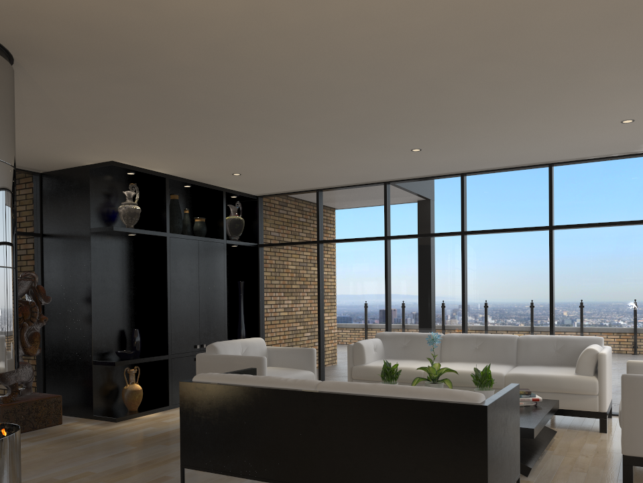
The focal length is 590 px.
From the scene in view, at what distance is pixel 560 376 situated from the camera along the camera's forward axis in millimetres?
5527

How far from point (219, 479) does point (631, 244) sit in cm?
480

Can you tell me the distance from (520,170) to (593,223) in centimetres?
101

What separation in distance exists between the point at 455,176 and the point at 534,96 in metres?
2.76

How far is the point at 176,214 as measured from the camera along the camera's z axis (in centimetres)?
723

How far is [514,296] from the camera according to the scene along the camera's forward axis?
6.73m

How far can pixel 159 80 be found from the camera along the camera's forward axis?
4.04 m

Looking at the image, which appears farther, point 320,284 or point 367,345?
point 320,284

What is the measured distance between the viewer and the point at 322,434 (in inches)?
130

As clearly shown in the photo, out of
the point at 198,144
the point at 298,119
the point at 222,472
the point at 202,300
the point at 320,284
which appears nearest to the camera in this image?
the point at 222,472

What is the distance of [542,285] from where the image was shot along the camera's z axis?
260 inches

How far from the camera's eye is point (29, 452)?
16.1 feet

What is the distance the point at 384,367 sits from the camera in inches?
207

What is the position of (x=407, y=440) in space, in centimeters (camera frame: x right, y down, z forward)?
(46, 105, 306)

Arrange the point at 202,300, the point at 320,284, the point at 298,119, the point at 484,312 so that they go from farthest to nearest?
the point at 320,284 > the point at 202,300 > the point at 484,312 > the point at 298,119

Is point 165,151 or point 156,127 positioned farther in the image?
point 165,151

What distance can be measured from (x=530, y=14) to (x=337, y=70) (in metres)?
1.22

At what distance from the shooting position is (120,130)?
205 inches

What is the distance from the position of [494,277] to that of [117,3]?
5.12m

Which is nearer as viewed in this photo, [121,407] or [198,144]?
[198,144]

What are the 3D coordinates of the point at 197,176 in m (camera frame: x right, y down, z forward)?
(-1.47, -0.76, 7.13)

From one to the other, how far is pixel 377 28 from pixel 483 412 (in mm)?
2099

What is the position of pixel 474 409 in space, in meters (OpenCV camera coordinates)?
(0.77, 0.84, 2.90)
